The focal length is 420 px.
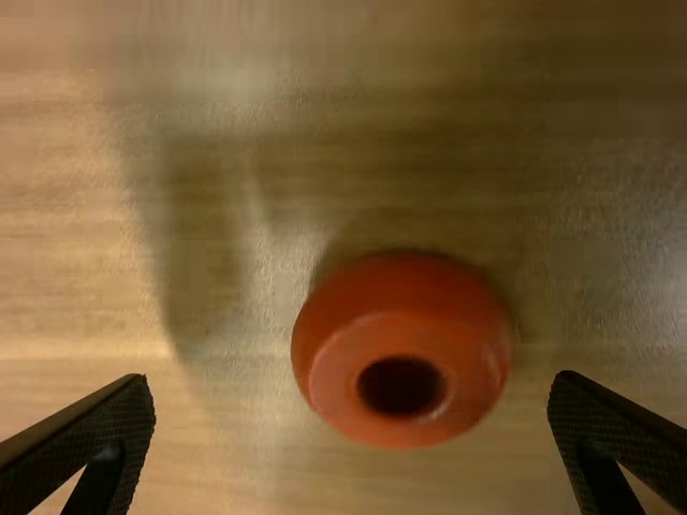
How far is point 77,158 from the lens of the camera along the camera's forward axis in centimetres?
7.9

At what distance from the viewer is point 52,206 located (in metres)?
0.09

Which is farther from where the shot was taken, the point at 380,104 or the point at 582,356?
the point at 582,356

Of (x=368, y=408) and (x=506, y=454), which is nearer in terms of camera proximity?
(x=368, y=408)

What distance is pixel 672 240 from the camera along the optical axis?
80 millimetres

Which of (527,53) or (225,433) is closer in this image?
(527,53)

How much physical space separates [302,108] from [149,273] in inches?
1.99

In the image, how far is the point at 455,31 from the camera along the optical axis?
0.06 meters

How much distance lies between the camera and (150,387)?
112 millimetres

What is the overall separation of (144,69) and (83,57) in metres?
0.01

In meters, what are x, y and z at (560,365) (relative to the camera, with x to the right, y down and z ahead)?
(0.051, 0.026, 0.099)

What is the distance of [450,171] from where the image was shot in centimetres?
7.6

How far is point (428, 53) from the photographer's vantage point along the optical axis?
2.60 inches

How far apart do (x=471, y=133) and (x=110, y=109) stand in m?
0.06

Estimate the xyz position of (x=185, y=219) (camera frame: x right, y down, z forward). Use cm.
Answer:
(-3.3, -0.7, 8.5)

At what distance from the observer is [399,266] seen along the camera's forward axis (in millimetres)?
77

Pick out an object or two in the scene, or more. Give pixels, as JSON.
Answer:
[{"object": "glossy red-orange ring", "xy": [403, 312]}]

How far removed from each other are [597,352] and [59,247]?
12.3 cm
